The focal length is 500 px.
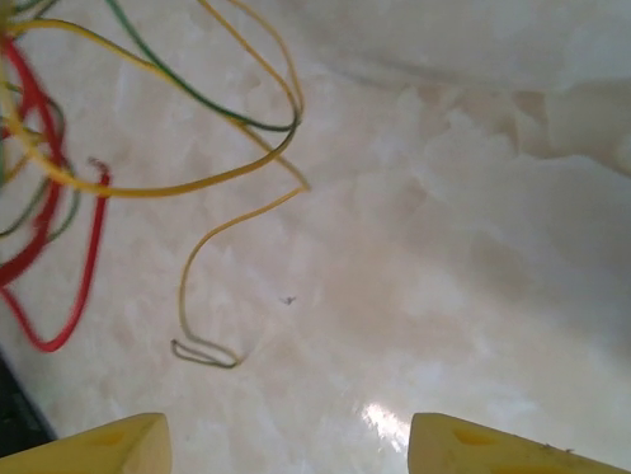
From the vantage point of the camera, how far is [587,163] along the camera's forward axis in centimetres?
15.4

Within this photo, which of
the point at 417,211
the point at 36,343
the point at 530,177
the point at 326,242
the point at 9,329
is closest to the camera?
the point at 530,177

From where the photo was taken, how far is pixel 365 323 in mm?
194

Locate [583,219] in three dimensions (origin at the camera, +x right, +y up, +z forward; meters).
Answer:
(0.080, 0.005, 0.153)

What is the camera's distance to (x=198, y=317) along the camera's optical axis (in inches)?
9.92

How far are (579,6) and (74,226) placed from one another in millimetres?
315

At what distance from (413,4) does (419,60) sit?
0.02 meters

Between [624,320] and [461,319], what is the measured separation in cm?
4.7

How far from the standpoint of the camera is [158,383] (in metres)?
0.27

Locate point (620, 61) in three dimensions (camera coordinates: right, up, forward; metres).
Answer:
(0.090, 0.052, 0.152)

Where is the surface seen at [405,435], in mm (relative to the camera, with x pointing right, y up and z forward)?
(32, -71, 179)

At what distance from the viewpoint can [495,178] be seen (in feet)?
0.56

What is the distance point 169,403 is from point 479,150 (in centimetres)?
19.7

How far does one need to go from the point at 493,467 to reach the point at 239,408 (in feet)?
0.58

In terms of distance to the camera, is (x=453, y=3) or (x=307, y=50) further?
(x=307, y=50)

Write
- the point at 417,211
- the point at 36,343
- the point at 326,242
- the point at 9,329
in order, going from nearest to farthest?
the point at 417,211 < the point at 326,242 < the point at 36,343 < the point at 9,329

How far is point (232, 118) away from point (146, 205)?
3.21 inches

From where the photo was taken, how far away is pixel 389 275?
0.624 feet

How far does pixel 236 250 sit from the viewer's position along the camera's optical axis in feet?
0.79

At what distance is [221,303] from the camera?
24.3 centimetres

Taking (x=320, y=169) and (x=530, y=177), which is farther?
(x=320, y=169)

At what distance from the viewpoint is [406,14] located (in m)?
0.20

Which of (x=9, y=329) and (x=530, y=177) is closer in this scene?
(x=530, y=177)
